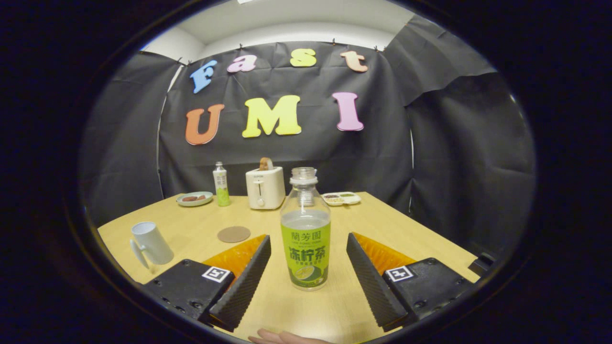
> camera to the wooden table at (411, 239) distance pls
293 millimeters
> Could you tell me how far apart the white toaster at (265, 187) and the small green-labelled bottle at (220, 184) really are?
215 millimeters
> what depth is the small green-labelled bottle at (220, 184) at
578 millimeters
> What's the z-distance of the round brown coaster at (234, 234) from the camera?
367 millimeters
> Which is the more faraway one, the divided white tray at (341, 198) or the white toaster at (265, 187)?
the divided white tray
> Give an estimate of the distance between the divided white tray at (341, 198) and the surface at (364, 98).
719 millimeters
